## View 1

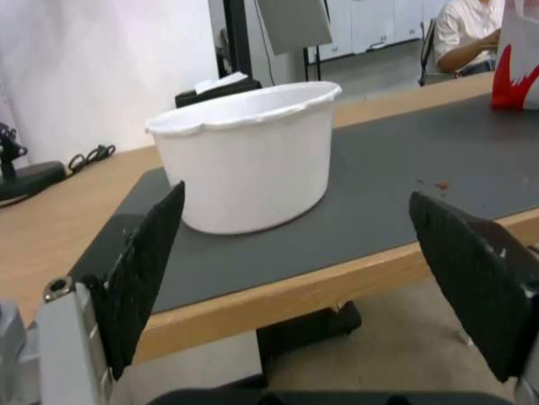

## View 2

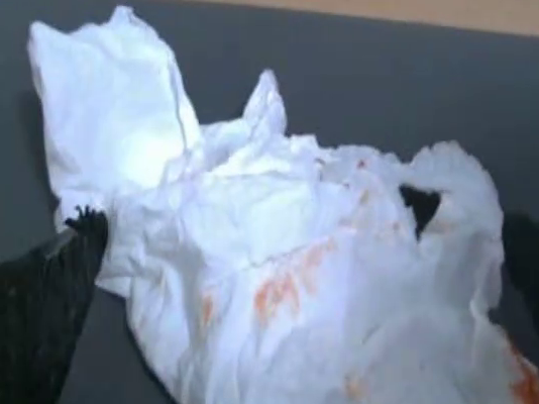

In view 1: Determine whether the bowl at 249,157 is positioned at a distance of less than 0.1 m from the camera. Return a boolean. false
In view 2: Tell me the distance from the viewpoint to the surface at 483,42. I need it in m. Looks like 0.188 m.
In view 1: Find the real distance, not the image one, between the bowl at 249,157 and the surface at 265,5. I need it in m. I get 1.862 m.
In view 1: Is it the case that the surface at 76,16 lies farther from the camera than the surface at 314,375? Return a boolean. false
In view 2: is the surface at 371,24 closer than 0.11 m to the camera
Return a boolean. false
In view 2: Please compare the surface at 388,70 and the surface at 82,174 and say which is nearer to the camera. The surface at 82,174, by the look of it.
